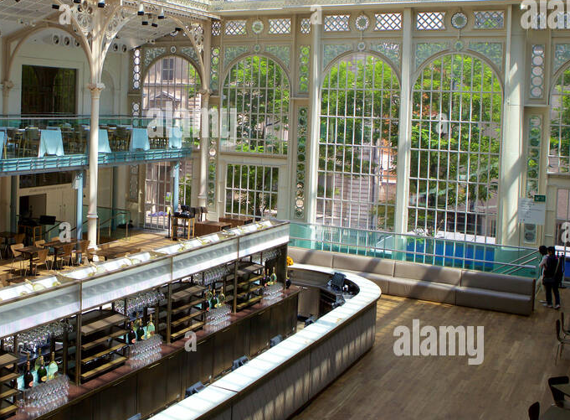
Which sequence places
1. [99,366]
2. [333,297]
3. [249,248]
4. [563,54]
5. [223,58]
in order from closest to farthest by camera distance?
[99,366]
[249,248]
[333,297]
[563,54]
[223,58]

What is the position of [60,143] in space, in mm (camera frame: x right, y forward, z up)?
(-7171, 22327, 2104)

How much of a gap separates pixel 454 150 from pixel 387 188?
2.64 m

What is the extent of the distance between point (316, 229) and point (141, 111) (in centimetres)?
1148

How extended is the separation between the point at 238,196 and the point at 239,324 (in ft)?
48.1

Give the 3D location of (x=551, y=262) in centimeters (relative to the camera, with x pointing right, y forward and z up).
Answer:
(724, 2111, -141)

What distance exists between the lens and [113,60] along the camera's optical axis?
98.4ft

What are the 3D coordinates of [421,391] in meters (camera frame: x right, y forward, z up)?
(2.50, 14.17, -3.36)

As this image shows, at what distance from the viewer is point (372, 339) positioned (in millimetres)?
16393

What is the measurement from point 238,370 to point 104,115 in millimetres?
19489

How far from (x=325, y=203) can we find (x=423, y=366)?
12507 mm

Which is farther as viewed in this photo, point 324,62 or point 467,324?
point 324,62

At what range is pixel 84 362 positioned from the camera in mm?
10913

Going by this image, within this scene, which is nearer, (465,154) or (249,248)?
(249,248)

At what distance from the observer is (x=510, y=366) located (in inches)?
626

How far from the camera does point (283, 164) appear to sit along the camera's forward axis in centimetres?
2800

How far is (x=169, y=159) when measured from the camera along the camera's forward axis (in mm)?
27523

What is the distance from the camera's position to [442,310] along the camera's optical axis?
20.3m

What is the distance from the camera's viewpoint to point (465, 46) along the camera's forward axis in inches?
993

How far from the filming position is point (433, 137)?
84.4 feet

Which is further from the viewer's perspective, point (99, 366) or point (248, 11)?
point (248, 11)

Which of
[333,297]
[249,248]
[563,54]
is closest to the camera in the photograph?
[249,248]

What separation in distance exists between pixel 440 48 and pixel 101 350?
18.2 meters
